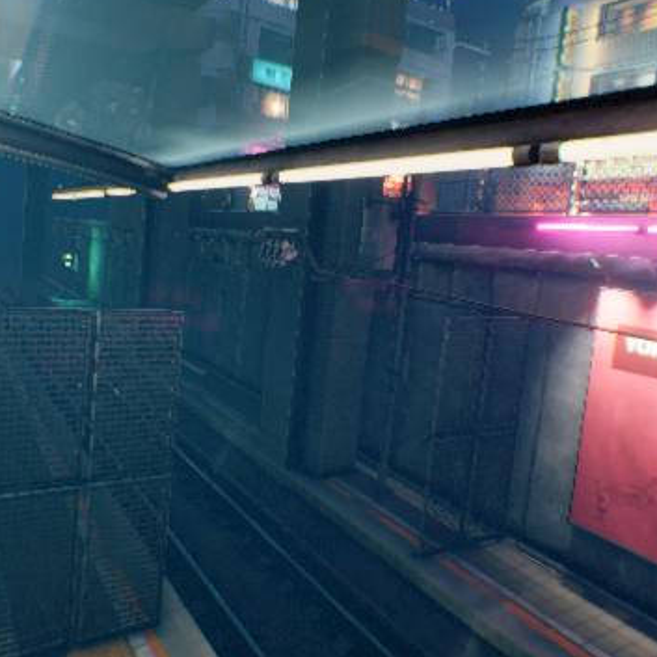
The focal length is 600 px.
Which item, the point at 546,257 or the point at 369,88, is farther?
the point at 369,88

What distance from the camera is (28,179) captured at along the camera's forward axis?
2249 inches

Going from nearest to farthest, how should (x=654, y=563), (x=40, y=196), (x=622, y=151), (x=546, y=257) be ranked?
(x=622, y=151)
(x=654, y=563)
(x=546, y=257)
(x=40, y=196)

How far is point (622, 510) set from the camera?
10765 mm

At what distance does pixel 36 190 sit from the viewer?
57022 mm

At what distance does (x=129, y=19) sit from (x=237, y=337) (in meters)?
13.6

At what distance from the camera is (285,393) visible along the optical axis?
1600 cm

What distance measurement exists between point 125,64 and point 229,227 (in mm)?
8262

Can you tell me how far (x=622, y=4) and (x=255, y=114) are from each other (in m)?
18.0

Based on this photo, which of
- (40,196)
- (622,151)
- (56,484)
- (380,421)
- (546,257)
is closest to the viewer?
(622,151)

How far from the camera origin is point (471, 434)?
496 inches

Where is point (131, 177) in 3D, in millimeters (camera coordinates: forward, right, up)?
(6099, -2102, 1604)

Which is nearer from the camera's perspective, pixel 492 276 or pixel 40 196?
pixel 492 276

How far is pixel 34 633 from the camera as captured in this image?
28.3 ft

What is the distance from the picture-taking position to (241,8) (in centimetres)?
3037

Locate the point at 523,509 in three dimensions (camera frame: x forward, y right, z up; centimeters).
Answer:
(1321, 410, -381)

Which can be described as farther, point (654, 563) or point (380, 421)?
point (380, 421)

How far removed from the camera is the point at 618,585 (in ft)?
37.9

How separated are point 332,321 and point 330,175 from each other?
1142cm

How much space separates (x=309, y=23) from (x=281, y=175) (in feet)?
41.9

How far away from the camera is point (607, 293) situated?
10908 millimetres

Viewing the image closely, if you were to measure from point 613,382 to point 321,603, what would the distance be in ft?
22.8

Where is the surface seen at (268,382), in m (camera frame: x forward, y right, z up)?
(16.74, -1.74, -1.48)
